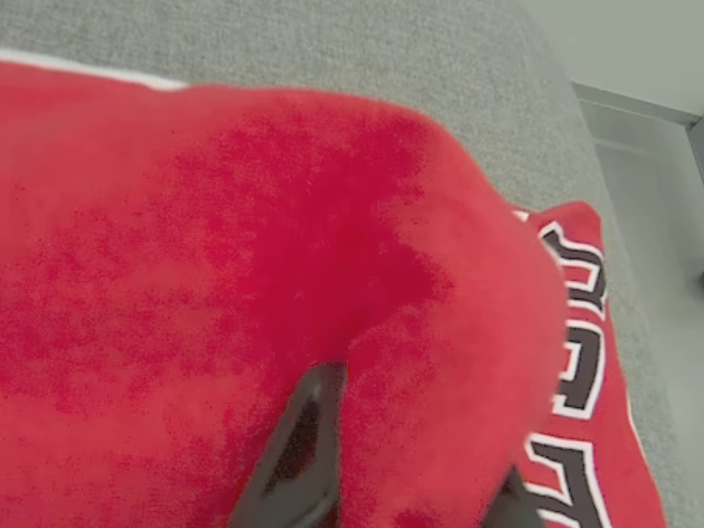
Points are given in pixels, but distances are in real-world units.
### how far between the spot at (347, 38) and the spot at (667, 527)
About 185 millimetres

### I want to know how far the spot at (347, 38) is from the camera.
About 271 millimetres

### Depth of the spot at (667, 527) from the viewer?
About 193 millimetres

